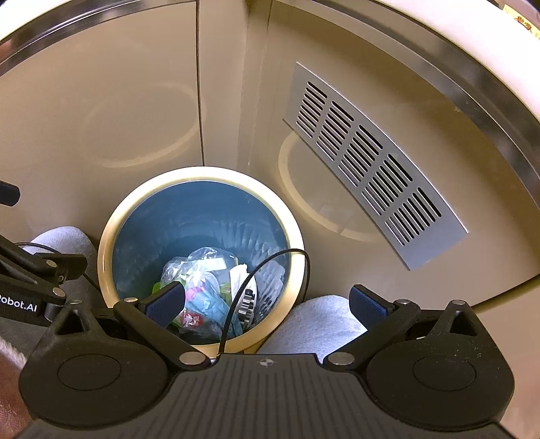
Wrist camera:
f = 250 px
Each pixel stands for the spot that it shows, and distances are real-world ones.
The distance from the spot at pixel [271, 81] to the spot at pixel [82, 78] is 0.230 metres.
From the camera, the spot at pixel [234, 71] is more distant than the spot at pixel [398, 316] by 0.222 metres.
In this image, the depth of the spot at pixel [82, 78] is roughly 0.181 metres.
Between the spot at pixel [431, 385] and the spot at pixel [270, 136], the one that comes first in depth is the spot at pixel [431, 385].
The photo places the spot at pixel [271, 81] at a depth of 0.283 metres.
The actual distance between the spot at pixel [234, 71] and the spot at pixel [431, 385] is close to 0.372 metres.
